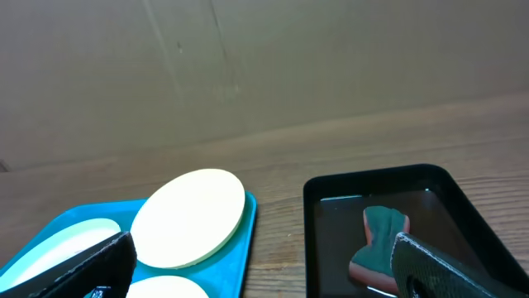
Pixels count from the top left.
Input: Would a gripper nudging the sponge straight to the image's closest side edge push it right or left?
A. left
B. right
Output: B
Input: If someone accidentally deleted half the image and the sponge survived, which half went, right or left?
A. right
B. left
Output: B
